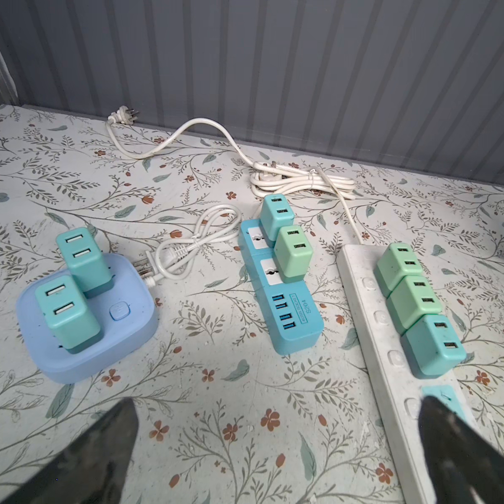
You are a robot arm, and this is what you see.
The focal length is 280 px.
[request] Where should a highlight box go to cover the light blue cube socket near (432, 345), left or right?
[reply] Right
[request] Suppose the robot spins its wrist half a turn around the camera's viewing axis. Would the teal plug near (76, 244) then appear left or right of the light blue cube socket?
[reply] Right
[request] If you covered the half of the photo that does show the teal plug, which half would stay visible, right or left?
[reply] Right
